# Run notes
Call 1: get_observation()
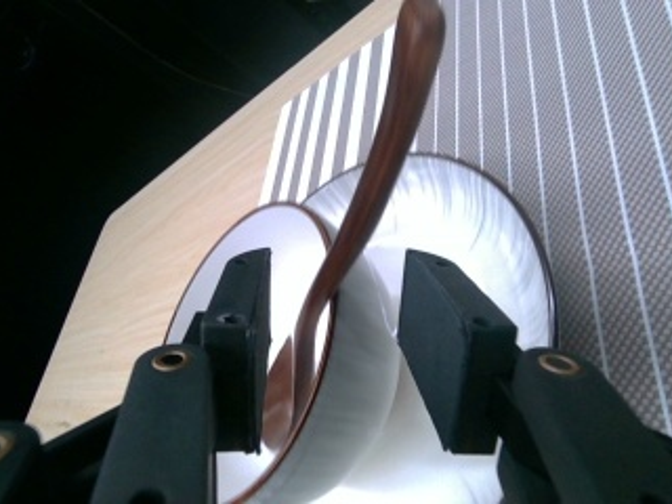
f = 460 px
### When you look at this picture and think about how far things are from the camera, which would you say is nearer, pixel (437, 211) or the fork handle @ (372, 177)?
The fork handle @ (372, 177) is in front.

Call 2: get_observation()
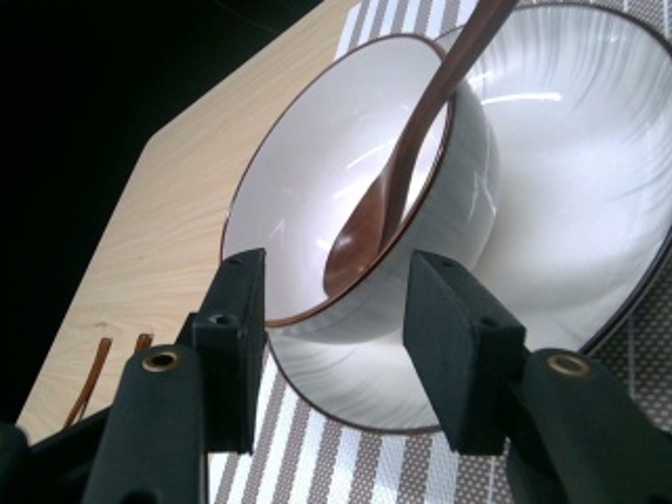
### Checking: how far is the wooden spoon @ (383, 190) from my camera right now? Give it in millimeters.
153 millimeters.

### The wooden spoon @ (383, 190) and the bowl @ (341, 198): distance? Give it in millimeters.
56 millimeters or so.

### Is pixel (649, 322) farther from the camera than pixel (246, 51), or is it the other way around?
Pixel (246, 51) is the more distant one.

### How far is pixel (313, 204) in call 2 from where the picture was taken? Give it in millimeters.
Close to 208 millimeters.

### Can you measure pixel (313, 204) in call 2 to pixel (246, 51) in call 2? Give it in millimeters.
Somewhere around 1511 millimeters.

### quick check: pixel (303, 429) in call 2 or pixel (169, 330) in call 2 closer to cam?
Looks like pixel (303, 429) in call 2.

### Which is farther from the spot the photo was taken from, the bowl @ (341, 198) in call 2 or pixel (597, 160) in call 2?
The bowl @ (341, 198) in call 2 is the farther one.

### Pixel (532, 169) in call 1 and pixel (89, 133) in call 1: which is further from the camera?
Looks like pixel (89, 133) in call 1.

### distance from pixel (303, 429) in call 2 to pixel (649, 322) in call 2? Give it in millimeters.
Straight line: 146 millimeters.

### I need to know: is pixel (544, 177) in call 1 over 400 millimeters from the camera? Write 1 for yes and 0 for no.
0

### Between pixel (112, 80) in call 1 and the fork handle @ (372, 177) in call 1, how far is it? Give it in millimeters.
It comes to 1577 millimeters.

